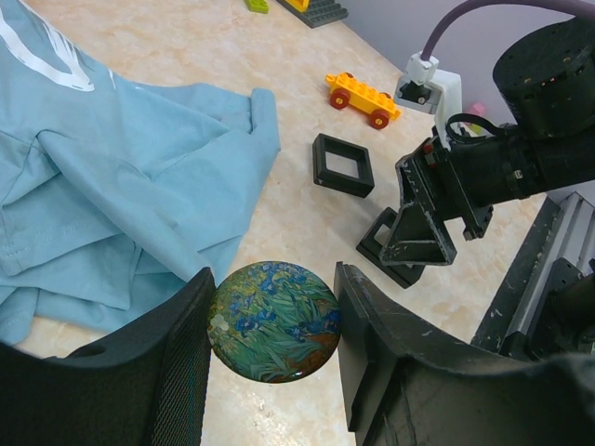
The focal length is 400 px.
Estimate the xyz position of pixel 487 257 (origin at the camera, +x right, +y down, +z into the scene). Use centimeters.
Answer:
(24.0, 4.4, 51.6)

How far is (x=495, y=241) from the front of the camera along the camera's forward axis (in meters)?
0.55

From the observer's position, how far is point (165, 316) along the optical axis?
94 mm

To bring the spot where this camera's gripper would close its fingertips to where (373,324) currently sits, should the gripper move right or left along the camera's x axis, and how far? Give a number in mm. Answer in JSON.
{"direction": "right", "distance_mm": 23}

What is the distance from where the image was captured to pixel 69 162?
0.25 metres

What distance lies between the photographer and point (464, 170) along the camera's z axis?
0.34 m

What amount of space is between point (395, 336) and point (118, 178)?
0.28m

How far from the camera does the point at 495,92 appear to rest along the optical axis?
71.8 cm

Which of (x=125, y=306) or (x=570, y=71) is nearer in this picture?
(x=570, y=71)

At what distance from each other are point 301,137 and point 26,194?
12.74 inches

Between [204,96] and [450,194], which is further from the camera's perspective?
[204,96]

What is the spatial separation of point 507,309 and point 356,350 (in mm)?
453

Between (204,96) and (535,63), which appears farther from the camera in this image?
(204,96)

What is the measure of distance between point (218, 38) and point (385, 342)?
57.7 centimetres

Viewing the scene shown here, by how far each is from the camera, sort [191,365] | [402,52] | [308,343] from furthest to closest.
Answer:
[402,52] → [308,343] → [191,365]

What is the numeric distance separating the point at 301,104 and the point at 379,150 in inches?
4.93

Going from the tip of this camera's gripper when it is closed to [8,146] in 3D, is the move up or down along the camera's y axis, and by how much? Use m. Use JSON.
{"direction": "up", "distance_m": 0.067}

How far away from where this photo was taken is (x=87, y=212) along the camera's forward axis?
0.28 metres

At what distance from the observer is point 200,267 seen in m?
0.28

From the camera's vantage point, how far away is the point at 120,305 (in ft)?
0.95

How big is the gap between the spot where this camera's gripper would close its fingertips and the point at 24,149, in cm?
20.3

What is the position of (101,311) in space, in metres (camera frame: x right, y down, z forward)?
(-0.141, 0.064, 0.282)

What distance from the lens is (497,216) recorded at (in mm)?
583

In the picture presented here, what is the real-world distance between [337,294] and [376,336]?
5.0cm

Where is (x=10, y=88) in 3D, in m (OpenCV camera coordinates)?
(-0.195, -0.091, 0.262)

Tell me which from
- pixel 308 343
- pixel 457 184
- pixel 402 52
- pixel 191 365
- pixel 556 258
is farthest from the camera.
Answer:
pixel 402 52

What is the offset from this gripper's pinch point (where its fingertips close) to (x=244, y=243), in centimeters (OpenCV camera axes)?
(-4.5, 0.0, 23.1)
